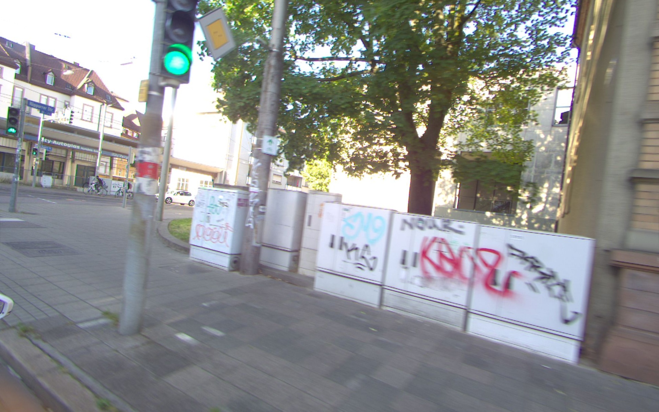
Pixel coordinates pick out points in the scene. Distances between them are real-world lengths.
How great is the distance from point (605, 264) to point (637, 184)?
89cm

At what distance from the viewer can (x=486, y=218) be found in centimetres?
2256

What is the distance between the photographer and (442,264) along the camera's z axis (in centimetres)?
445

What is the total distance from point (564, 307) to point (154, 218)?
4.40m

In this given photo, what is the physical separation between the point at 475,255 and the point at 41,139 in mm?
37934

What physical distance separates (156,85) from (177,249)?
515cm

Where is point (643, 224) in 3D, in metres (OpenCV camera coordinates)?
(3.32, 0.09, 3.60)

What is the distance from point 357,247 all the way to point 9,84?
55946 mm

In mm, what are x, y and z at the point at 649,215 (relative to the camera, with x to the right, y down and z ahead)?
(3356, 1, 3574)

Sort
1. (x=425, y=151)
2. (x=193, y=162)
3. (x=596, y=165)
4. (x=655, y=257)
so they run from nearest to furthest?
(x=655, y=257) < (x=596, y=165) < (x=425, y=151) < (x=193, y=162)

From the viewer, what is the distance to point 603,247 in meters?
3.85

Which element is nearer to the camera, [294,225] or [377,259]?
[377,259]

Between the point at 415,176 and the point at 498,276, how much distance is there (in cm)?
536

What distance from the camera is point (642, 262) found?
3484 millimetres

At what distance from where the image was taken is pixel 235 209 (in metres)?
6.07

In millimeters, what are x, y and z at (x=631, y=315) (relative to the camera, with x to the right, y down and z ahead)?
(3158, 1010, 3555)

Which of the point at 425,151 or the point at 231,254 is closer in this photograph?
the point at 231,254

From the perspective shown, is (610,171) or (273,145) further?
(273,145)

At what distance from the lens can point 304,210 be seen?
6.37 metres

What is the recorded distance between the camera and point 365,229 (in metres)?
5.04

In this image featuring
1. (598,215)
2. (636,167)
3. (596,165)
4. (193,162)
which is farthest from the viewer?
(193,162)

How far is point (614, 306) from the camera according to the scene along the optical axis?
3776 millimetres

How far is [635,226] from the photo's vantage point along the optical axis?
3.63 meters
